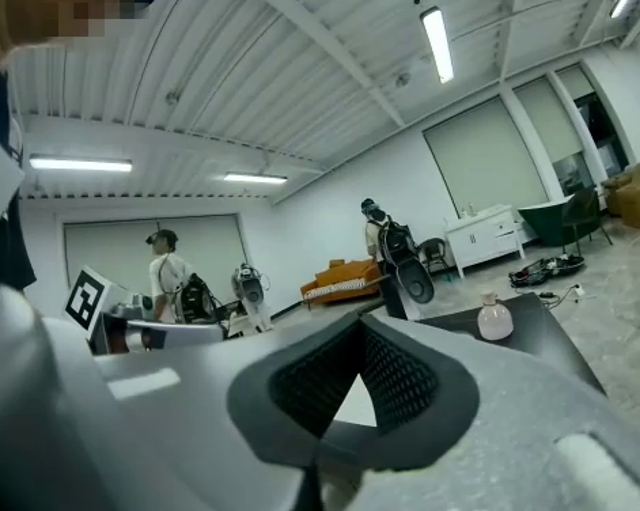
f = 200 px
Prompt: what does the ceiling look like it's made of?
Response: corrugated metal, painted white

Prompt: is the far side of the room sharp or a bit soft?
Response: a bit soft and blurry

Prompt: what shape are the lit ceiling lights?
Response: long, thin rectangles

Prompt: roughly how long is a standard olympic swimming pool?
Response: 50 metres

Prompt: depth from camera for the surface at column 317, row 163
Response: 12.7 ft from the camera.

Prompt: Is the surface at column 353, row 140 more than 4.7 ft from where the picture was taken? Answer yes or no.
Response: yes

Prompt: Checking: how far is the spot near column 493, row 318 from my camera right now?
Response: Maybe 1.1 ft.

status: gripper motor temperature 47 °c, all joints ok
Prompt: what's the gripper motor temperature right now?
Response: the gripper motor is at 47 °c.

